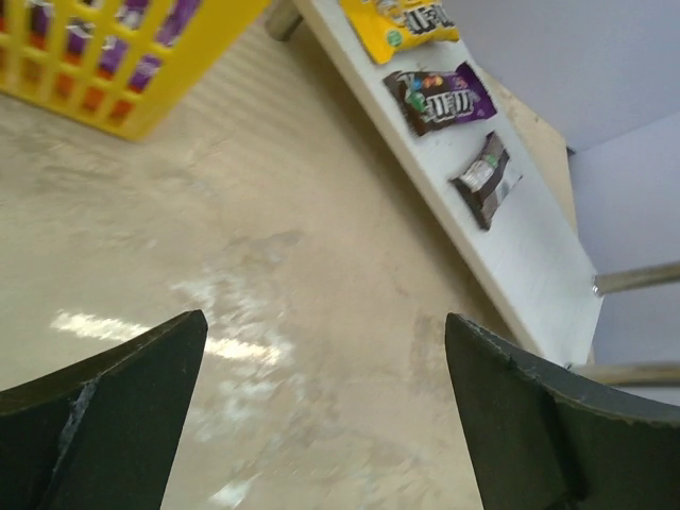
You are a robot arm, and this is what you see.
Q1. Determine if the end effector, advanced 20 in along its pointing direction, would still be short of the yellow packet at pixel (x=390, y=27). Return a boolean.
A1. false

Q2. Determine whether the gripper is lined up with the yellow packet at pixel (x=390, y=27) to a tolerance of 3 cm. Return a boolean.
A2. false

